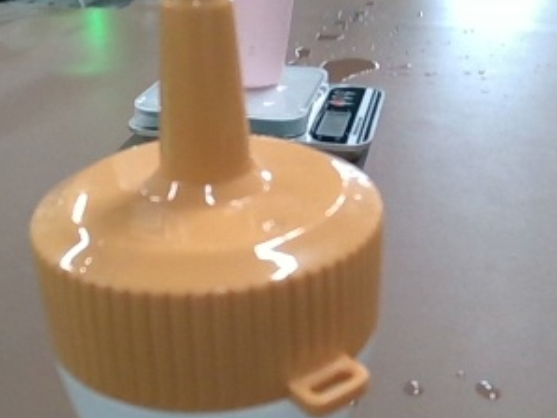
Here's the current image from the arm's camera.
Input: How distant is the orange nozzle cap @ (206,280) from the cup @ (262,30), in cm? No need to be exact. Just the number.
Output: 53
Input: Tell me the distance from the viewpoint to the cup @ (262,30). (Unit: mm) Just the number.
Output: 590
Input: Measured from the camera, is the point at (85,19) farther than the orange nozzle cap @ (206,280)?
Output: yep
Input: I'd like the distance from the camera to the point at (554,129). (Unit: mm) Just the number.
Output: 641
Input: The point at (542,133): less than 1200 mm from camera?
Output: yep
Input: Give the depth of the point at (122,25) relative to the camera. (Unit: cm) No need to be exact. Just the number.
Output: 98
